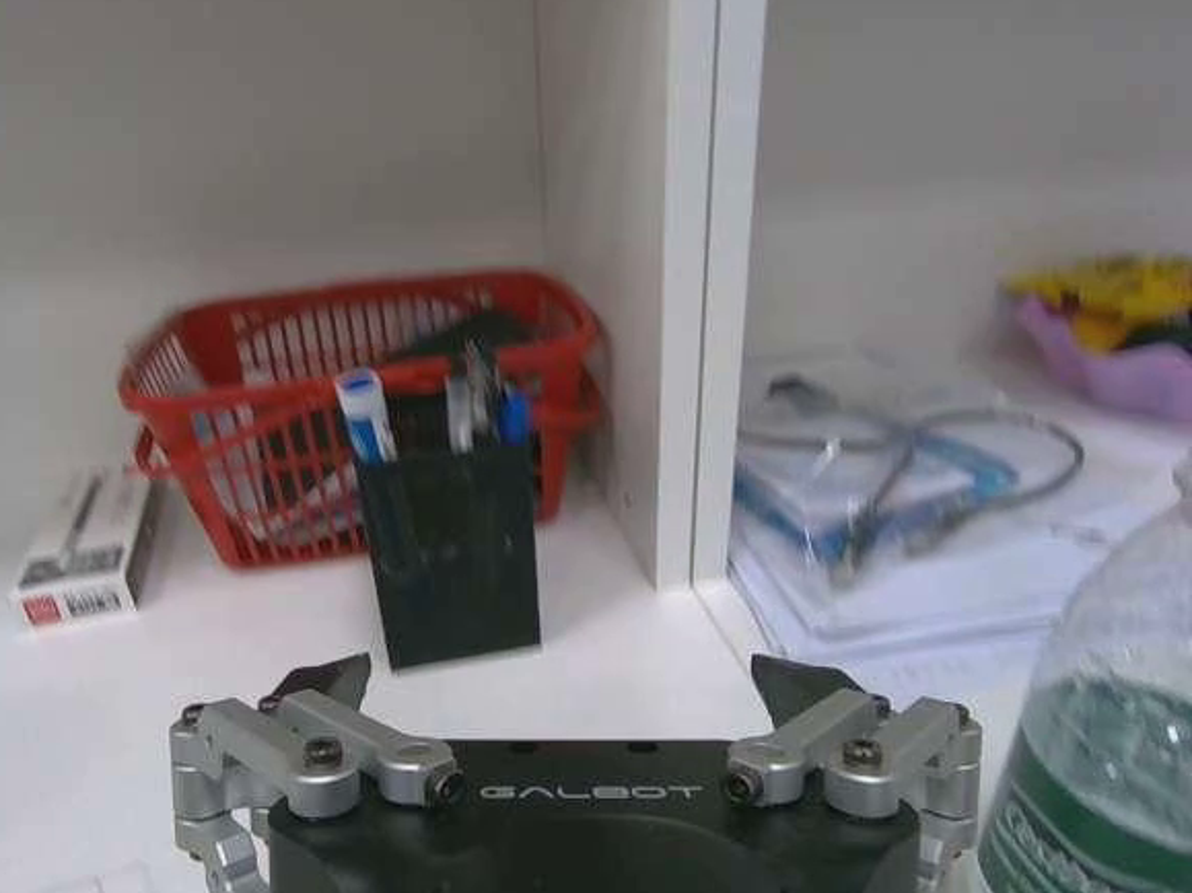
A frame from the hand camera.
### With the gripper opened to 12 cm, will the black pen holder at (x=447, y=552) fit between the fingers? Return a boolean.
True

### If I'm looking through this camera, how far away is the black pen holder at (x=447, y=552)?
Maybe 34.5 cm.

